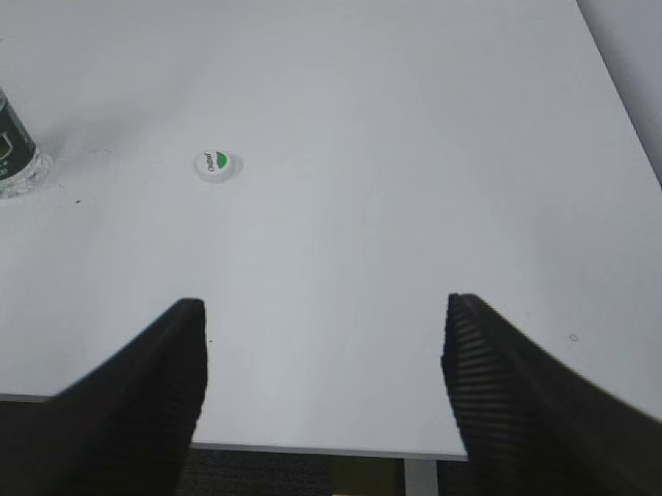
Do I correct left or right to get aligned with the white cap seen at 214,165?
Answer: left
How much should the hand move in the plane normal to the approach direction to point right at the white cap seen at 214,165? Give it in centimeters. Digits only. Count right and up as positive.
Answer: [-9.4, -6.1]
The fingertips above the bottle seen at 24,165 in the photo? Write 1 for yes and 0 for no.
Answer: 0
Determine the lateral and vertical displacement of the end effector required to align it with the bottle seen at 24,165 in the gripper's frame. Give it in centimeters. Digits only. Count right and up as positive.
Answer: [-24.2, -5.2]
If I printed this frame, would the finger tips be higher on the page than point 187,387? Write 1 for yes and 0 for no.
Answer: 1
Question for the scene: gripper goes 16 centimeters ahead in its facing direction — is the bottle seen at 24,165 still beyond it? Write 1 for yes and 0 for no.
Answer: 1
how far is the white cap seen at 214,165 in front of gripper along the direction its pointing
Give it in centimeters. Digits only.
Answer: 33.2
